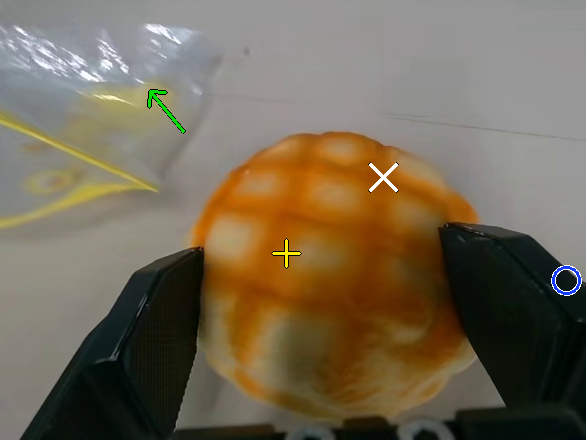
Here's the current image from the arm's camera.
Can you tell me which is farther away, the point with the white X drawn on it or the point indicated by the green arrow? point indicated by the green arrow
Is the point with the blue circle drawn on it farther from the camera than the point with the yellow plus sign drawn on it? No.
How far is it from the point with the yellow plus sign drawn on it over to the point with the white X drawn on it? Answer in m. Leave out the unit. 0.034
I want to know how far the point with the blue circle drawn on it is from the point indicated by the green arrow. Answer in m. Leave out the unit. 0.195
